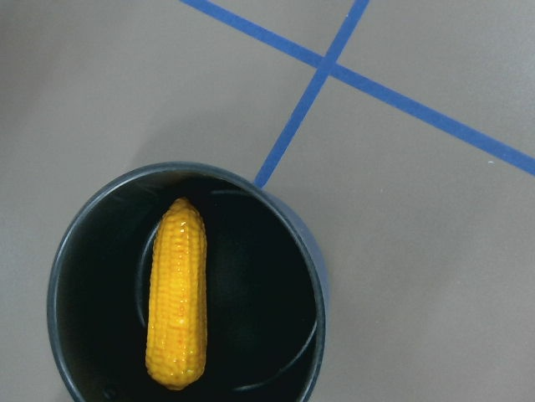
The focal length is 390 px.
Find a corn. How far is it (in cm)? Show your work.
Position in the image: (175, 356)
Endpoints: (149, 292), (205, 295)
Span in pixels = √((205 − 149)² + (295 − 292)²) = 56 px
Real span ≈ 4.0 cm
Distance from the camera = focal length × real span / span in pixels = 390 × 4.0 / 56 = 27.9 cm
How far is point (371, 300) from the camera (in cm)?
27.9
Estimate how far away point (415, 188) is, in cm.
27.5
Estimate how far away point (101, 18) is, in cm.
34.2
